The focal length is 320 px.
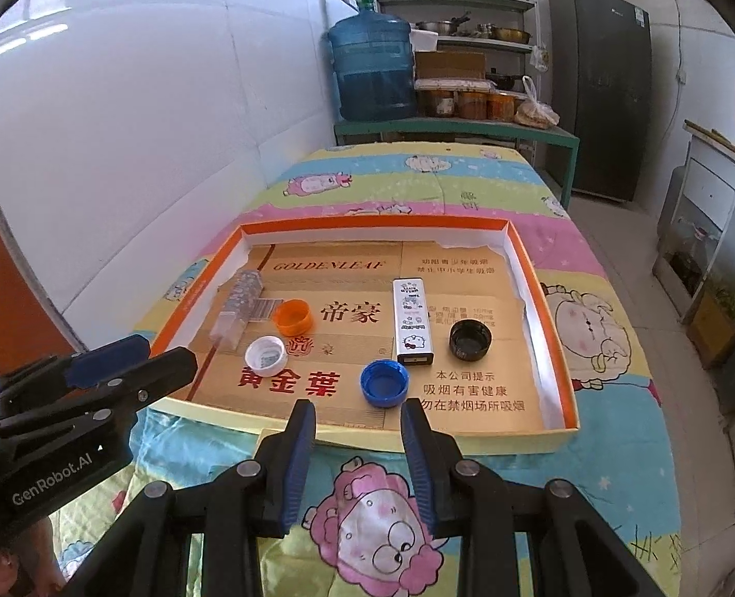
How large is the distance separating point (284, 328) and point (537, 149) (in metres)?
2.348

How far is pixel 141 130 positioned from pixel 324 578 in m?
0.446

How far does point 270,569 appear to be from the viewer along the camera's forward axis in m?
0.116

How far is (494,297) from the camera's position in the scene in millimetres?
255

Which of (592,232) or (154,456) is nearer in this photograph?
(154,456)

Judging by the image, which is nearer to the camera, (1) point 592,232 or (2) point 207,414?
(2) point 207,414

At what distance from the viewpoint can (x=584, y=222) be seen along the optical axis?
4.618 ft

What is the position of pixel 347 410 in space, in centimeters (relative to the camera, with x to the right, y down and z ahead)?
(-1.3, 7.1, 19.3)

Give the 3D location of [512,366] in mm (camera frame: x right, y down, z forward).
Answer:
(103, 46, 204)

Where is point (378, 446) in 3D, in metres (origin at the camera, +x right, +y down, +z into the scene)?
(0.006, 0.081, 0.162)

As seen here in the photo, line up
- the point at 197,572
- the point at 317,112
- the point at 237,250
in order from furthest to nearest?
the point at 317,112 → the point at 237,250 → the point at 197,572

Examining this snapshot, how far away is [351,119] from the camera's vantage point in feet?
3.131

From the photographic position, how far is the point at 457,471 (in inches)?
2.87

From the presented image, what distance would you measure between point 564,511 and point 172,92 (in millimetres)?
505

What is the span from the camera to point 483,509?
5.8 cm

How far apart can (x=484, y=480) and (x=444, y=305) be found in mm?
194

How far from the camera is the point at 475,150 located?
0.619 m

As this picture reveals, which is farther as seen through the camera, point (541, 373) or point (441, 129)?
point (441, 129)

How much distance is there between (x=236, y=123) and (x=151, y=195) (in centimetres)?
23.0

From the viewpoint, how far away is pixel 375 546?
12.8cm

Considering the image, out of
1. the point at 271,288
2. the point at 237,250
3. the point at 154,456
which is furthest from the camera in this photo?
the point at 237,250

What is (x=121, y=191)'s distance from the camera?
9.95 inches

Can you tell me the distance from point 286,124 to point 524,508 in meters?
0.748
